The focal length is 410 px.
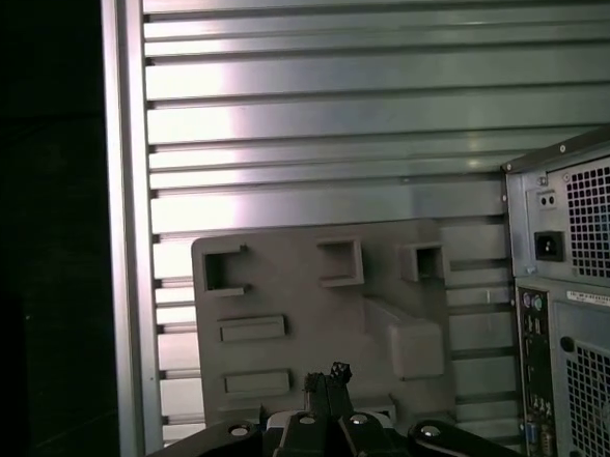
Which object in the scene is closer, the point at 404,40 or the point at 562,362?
the point at 562,362

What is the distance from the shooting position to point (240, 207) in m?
0.364

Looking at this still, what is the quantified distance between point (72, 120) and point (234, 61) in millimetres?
1027

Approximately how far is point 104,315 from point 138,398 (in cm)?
92.5

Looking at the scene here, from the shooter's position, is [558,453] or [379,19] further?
[379,19]

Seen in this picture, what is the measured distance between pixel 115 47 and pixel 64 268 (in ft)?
3.281

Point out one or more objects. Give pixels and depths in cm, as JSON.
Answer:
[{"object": "fixture", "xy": [300, 297], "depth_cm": 35.6}]

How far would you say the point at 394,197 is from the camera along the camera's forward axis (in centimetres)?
36.9

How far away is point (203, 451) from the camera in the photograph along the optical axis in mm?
97

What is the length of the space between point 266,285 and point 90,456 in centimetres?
115.4

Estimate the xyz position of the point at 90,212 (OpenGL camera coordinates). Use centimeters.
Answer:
(-62.0, 4.5, -117.3)

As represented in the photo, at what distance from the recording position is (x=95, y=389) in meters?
1.159

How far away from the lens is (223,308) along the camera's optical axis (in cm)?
35.3

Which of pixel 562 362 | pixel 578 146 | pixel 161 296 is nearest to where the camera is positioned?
pixel 578 146

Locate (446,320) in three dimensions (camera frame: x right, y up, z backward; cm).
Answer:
(12.5, -8.1, -36.2)

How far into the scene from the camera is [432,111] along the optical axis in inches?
14.69

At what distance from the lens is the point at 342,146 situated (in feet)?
1.212

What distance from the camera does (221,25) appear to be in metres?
0.369
